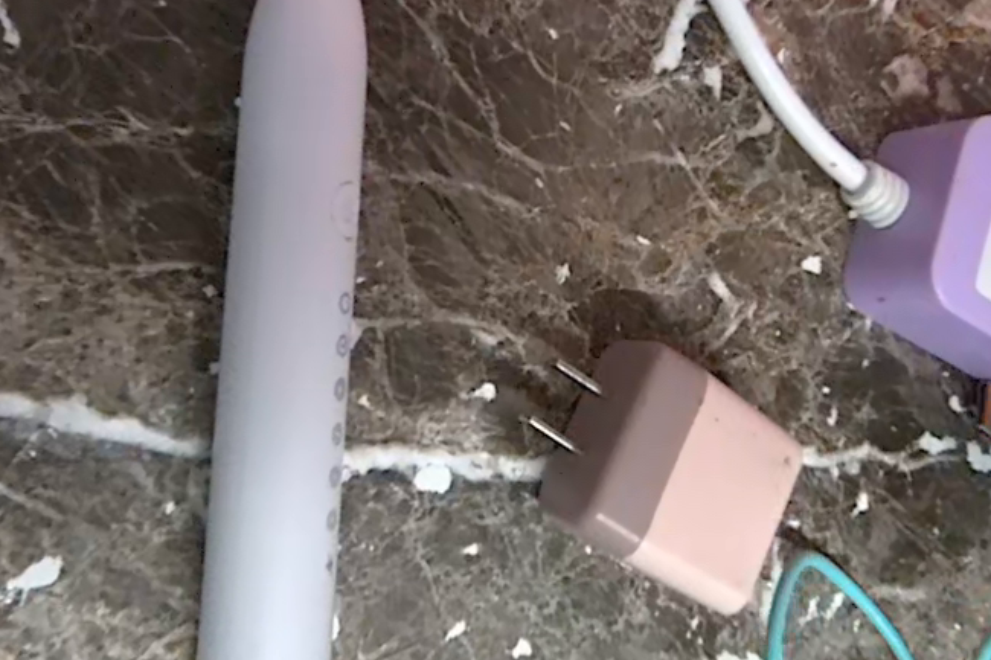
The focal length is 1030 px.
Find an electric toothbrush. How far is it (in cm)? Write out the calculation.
Position in the image: (296, 174)
Endpoints: (238, 142), (359, 151)
Size in pixels = √((359 - 238)² + (151 - 142)²) = 121 px
Real size ≈ 2.3 cm
Depth = focal length × real size / size in pixels = 1030 × 2.3 / 121 = 19.6 cm
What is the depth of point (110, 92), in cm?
19.9
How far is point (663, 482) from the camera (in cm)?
21.3
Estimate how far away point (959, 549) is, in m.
0.281
